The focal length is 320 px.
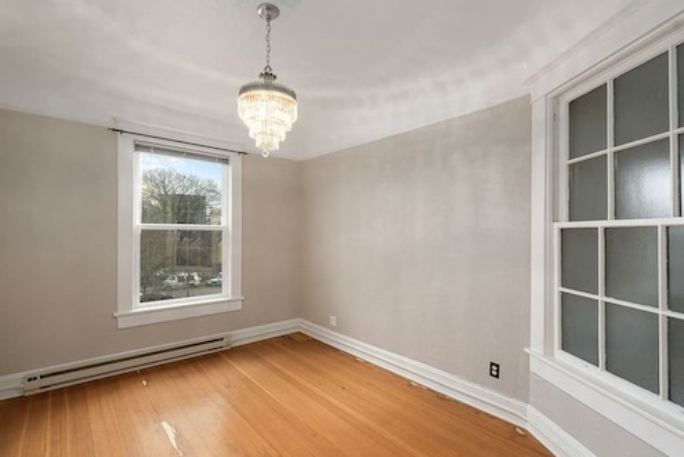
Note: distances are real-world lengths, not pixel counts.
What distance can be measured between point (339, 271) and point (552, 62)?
2695mm

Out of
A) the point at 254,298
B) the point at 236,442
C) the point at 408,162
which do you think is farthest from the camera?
the point at 254,298

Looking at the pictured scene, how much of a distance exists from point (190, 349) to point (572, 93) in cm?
394

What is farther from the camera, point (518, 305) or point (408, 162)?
point (408, 162)

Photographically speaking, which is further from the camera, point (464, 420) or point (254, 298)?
point (254, 298)

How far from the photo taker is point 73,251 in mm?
2786

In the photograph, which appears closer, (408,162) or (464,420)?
(464,420)

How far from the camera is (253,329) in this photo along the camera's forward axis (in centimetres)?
392

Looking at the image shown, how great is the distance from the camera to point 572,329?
80.7 inches

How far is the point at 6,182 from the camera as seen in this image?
249 cm

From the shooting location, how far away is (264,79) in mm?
1904

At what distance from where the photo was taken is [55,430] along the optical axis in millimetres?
2090

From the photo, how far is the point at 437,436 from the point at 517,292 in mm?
1153

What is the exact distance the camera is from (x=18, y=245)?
254cm

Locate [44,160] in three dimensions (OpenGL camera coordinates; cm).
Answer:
(-254, 57, -266)

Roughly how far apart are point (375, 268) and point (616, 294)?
201 centimetres

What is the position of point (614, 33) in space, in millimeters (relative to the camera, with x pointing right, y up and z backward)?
(1365, 977, -1713)

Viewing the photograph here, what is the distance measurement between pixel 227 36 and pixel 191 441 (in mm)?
2670

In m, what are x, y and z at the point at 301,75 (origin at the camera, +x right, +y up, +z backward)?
(-0.34, 1.26, -2.69)

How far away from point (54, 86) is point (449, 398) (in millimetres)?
4246

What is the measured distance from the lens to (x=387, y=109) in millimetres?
3244

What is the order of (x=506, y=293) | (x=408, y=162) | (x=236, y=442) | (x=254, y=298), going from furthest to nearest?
(x=254, y=298), (x=408, y=162), (x=506, y=293), (x=236, y=442)

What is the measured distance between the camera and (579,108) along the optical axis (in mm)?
2069
